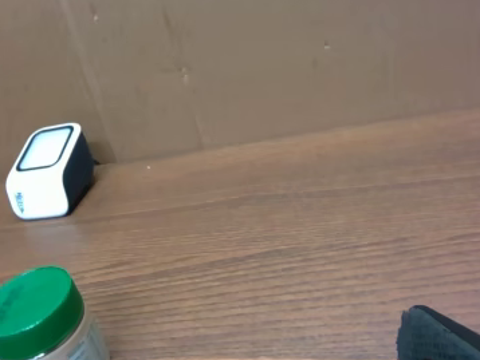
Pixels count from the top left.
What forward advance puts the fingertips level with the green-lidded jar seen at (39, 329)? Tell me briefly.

Looks like 12.8 cm.

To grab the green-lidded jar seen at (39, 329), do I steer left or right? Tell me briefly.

The green-lidded jar seen at (39, 329)? left.

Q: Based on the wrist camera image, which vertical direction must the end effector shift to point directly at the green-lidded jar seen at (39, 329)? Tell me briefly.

Needs to go down.

